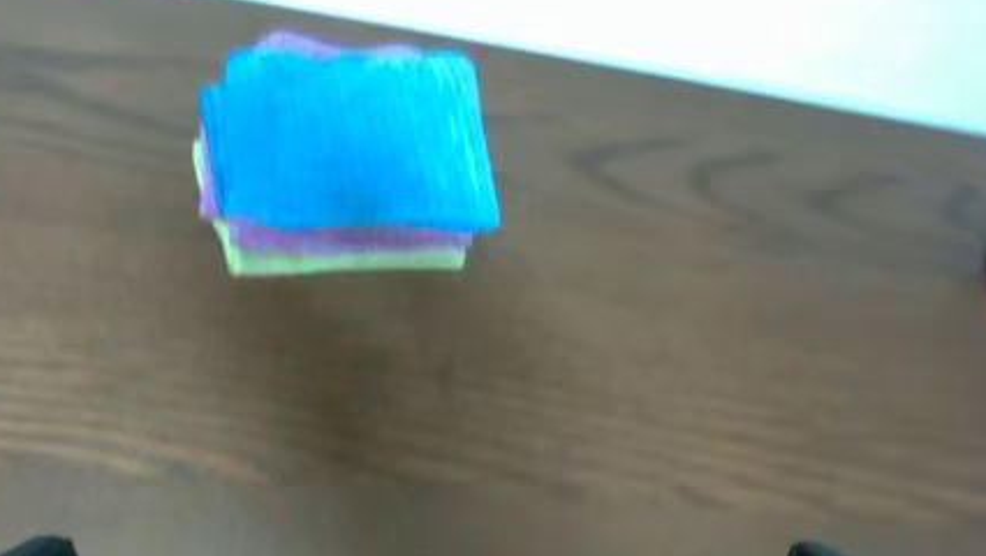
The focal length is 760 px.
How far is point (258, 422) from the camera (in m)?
0.426
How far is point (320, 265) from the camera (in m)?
0.470
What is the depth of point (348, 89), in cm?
43.6
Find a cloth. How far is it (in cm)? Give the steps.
Pixel: (346, 135)
Opposite edges: (206, 138), (484, 141)
Size in pixels = √((484 − 206)² + (141 − 138)²) = 278 px
Real size ≈ 15.7 cm
Distance from the camera = focal length × real size / size in pixels = 760 × 15.7 / 278 = 42.9 cm
